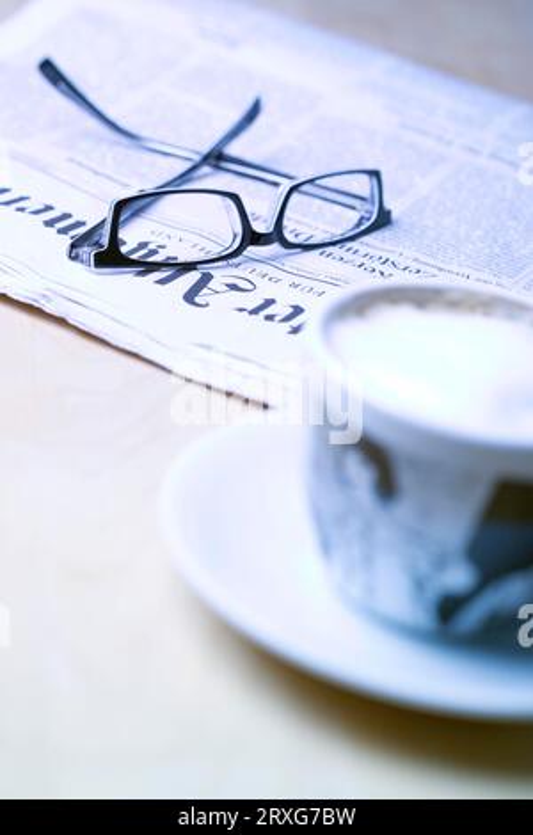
size check: the eyeglass temple arm near (x=182, y=151) or the black framed eyeglasses near (x=221, y=208), which wins? Reply in plain English.
The eyeglass temple arm is the bigger object.

